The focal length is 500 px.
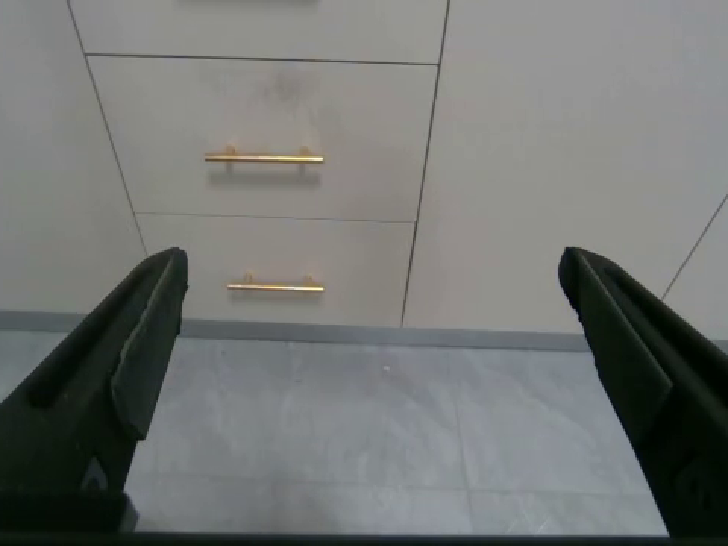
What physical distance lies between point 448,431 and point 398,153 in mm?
474

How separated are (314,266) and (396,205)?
17.9 cm

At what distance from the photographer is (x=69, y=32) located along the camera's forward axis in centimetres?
55.5

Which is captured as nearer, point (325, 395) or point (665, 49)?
point (665, 49)

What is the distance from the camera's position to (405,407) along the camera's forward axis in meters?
0.875

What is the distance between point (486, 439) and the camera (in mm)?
845

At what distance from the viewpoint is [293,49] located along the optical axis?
1.913ft

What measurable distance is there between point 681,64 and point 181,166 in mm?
659

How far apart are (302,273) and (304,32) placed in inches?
15.59

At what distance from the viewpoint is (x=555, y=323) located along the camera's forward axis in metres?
0.967

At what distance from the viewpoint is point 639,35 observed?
1.934 feet

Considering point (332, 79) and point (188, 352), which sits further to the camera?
point (188, 352)

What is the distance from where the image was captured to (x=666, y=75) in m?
0.627

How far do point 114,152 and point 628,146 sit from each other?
71.2cm

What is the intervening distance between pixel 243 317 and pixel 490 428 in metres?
0.486

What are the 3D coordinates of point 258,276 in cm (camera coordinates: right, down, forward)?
(-18.2, 0.6, 84.8)

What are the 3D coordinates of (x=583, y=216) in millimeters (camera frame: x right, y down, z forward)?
(341, -89, 786)

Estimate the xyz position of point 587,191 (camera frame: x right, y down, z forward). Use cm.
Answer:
(33.3, -12.1, 75.2)

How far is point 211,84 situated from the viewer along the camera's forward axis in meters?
0.607

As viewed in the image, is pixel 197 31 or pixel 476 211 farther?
pixel 476 211

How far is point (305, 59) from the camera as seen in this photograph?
593mm
